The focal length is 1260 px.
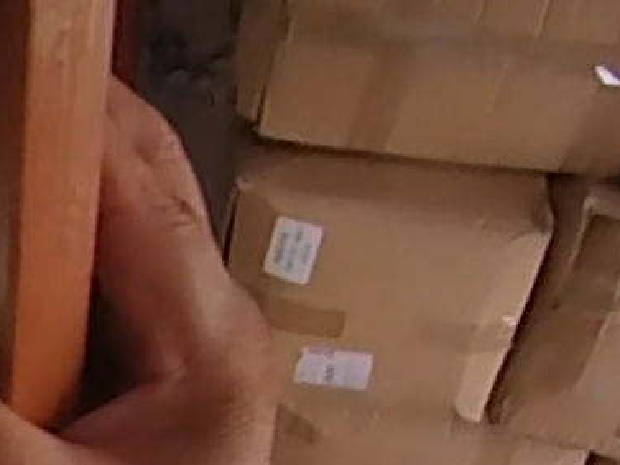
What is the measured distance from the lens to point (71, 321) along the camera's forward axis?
23.5 cm

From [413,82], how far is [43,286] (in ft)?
4.497

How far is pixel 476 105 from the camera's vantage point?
156.3cm

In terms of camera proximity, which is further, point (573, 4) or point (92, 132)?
point (573, 4)

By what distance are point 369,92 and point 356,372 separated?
38.9 centimetres

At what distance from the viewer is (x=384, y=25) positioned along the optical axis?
1.525 meters

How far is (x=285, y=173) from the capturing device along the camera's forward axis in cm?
167.3

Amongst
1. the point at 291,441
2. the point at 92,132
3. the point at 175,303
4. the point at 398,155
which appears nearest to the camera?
the point at 92,132

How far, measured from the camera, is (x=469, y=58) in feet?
5.036

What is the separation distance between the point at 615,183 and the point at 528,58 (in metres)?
0.228

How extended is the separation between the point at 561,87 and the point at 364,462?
0.634 meters

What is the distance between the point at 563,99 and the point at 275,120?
349 millimetres

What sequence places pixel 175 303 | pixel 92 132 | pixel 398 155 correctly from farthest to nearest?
pixel 398 155 → pixel 175 303 → pixel 92 132

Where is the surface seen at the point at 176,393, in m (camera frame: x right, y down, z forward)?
(-0.026, 0.032, 0.249)

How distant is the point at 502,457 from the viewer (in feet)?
5.969

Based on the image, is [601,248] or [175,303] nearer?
[175,303]

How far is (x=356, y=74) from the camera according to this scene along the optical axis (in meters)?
1.563

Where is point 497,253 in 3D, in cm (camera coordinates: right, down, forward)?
(23.0, 2.6, 159.1)

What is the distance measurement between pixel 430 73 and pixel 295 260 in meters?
0.285

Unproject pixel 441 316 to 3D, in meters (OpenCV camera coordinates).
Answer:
(0.168, 0.108, 1.655)

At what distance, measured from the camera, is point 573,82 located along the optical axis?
154.9 centimetres

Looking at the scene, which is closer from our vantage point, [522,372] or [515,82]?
[515,82]

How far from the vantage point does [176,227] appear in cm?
24.3
